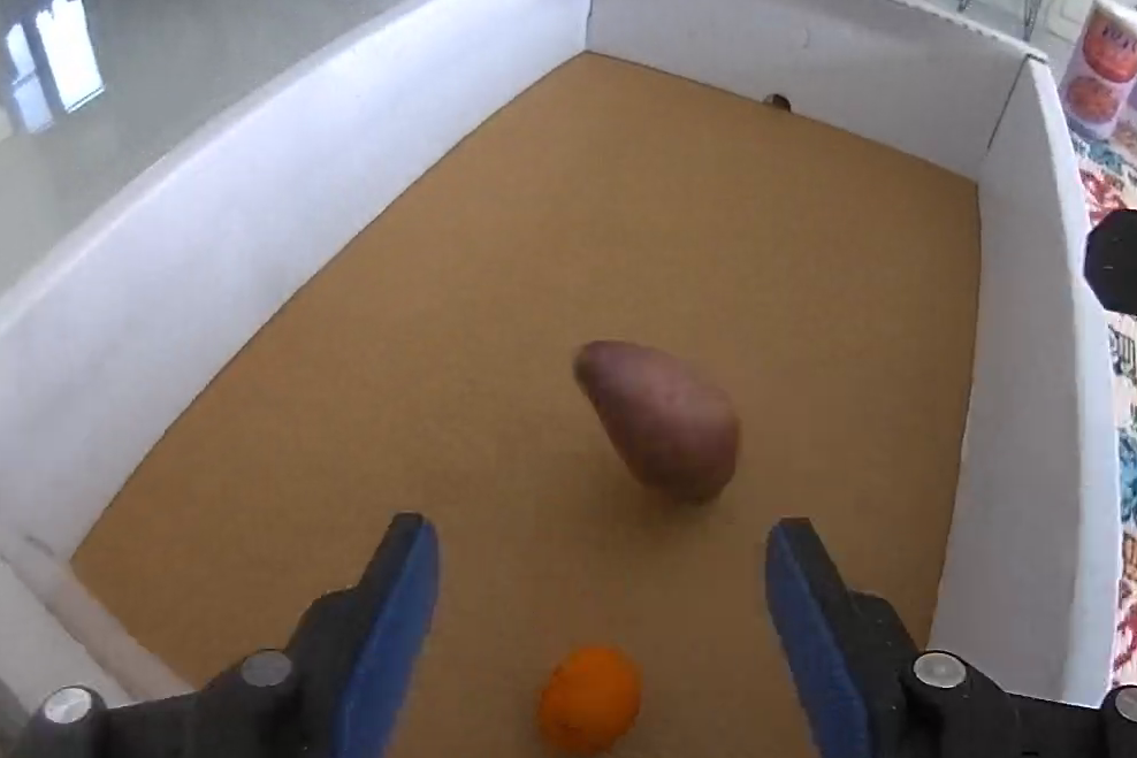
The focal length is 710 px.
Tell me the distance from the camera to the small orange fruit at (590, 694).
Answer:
Looking through the camera, the small orange fruit at (590, 694) is about 17 cm away.
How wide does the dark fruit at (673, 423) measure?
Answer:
A grasp on the dark fruit at (673, 423) requires a jaw opening of about 3 cm.
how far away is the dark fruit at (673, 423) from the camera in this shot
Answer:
Seen from the camera, the dark fruit at (673, 423) lies at a depth of 20 cm.
